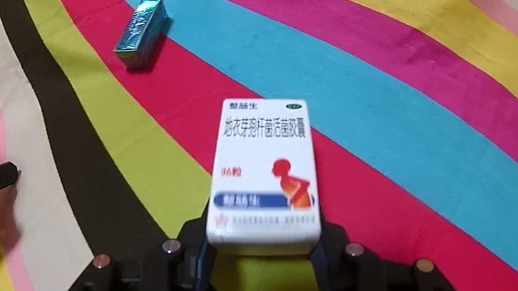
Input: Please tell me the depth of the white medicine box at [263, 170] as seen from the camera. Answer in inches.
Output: The white medicine box at [263, 170] appears at a camera distance of 4.0 in.
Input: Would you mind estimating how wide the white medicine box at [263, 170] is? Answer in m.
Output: The white medicine box at [263, 170] has a width of 0.044 m.
